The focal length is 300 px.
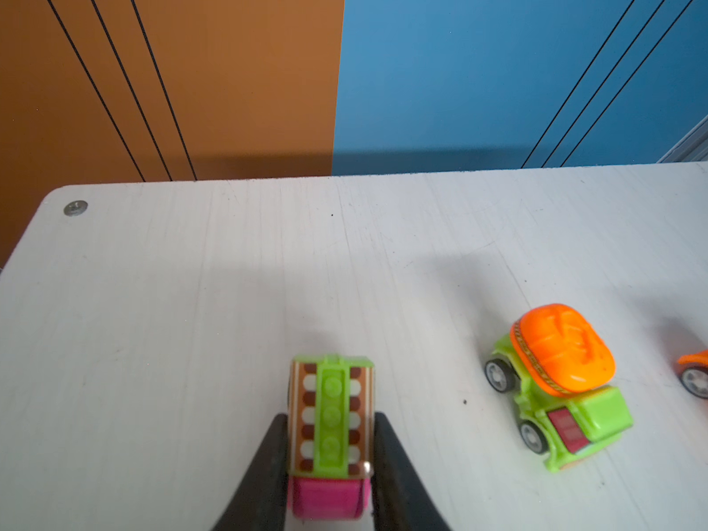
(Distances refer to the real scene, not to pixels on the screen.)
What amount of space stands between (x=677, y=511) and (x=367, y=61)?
15.37 inches

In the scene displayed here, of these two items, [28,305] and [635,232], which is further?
[635,232]

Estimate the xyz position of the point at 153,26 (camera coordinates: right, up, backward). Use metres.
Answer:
(-0.200, 0.223, -0.276)

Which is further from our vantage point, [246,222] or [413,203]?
[413,203]

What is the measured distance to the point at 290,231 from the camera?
0.17 meters

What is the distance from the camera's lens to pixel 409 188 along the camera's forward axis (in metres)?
0.20

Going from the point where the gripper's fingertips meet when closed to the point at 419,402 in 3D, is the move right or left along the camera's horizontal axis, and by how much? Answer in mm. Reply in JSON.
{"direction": "right", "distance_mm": 35}

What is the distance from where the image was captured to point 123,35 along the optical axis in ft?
0.91

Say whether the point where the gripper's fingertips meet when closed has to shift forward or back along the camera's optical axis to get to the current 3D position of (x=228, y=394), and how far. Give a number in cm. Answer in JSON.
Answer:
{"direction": "forward", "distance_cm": 2.5}

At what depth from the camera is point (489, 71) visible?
377 millimetres

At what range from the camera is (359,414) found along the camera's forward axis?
85mm

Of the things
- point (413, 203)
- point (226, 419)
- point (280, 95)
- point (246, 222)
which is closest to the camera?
point (226, 419)

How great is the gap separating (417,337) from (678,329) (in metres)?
0.14

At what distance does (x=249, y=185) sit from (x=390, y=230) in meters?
0.09

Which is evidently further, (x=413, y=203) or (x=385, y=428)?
(x=413, y=203)

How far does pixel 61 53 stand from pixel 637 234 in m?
0.52

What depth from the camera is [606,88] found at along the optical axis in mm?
428

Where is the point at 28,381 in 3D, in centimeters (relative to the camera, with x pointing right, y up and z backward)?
(-13.2, -4.4, -11.1)

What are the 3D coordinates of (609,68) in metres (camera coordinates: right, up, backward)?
(0.327, 0.237, -0.405)

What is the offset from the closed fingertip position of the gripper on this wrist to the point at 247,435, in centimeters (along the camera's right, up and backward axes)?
(-3.3, -1.2, -1.9)

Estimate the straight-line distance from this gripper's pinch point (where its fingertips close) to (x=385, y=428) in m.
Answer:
0.02

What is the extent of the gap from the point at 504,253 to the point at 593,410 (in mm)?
91

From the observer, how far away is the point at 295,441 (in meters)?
0.08

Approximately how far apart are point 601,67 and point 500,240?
1.257 feet

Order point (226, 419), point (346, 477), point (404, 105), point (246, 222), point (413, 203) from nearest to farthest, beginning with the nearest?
point (346, 477) < point (226, 419) < point (246, 222) < point (413, 203) < point (404, 105)

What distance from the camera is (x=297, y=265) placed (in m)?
0.16

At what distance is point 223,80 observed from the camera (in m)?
0.33
